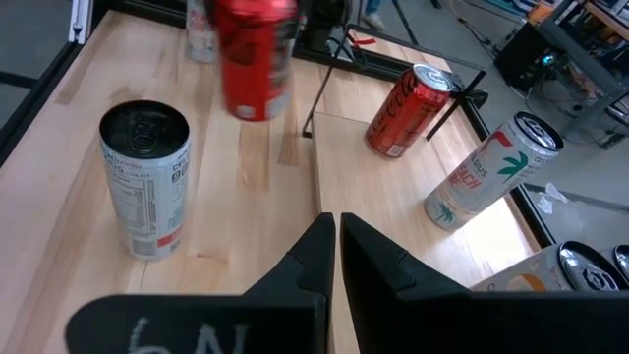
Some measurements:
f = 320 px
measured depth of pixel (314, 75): 61.4 centimeters
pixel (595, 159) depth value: 274.1 centimeters
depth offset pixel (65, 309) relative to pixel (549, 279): 6.2 centimeters
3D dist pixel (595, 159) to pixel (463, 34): 190.1 centimeters
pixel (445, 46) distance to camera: 328.0 centimeters
